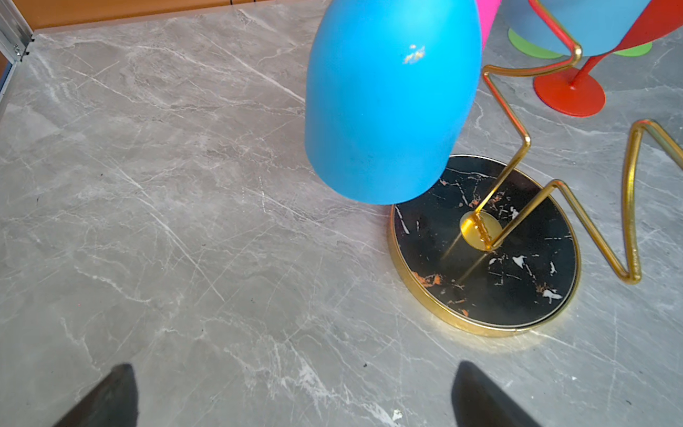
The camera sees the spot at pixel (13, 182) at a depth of 33.9cm.
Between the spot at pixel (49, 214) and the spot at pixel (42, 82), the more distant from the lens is the spot at pixel (42, 82).
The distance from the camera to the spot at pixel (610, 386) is 30.2cm.
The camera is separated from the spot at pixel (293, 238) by 33.5cm.
